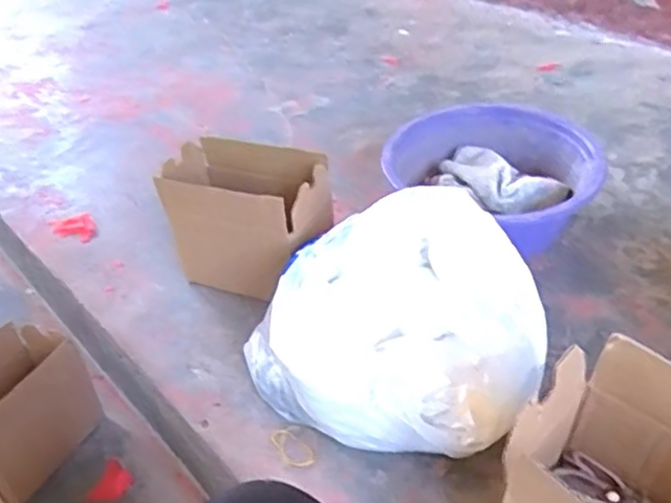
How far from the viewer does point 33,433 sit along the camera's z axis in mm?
898

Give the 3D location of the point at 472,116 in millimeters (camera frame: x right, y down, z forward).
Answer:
(200, -198, 1036)

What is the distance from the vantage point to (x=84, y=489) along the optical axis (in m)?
0.93

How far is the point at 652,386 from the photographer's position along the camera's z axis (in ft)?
1.85

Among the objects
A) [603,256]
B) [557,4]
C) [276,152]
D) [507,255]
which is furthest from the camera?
[557,4]

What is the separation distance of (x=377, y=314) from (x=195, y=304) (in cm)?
29.5

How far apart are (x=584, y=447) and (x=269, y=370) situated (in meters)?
0.34

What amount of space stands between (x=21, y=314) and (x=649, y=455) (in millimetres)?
1093

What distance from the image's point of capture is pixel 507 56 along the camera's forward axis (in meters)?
1.45

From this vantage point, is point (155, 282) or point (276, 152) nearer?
point (276, 152)

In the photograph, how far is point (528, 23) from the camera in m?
1.56

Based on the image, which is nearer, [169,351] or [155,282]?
[169,351]

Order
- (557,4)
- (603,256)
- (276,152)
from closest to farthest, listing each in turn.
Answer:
1. (276,152)
2. (603,256)
3. (557,4)

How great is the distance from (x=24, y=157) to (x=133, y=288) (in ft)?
1.62

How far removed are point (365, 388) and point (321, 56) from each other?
1.01 m

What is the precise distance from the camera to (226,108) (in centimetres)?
132.8

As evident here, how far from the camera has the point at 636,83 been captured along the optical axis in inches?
52.58

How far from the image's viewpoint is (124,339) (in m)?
0.91

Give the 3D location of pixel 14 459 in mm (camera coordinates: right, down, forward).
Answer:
(-441, 286, 879)

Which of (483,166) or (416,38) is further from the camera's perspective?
(416,38)

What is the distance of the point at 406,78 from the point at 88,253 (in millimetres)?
733

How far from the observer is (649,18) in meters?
1.47

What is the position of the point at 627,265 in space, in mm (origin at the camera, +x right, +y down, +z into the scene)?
(391, 21, 955)
